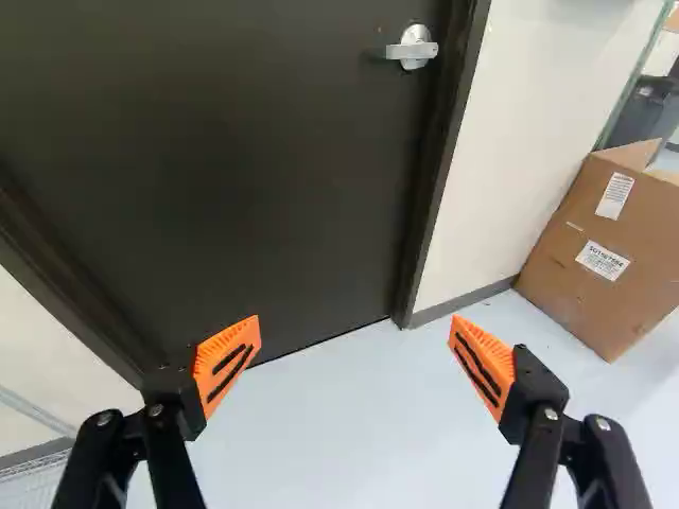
(1) So how far is pixel 578,130 from pixel 189,472, in m?
Solution: 1.212 m
(2) Would you say pixel 477,319 lies more than 2.8 m from where the camera is? Return a boolean.
Solution: false
(3) whats closer to the camera pixel 189,472 or pixel 68,380
Solution: pixel 189,472
(4) distance camera pixel 285,28
(Unit: m)
Solution: 0.465 m
(5) What's the camera's distance to pixel 578,130, in m?
Solution: 0.821 m
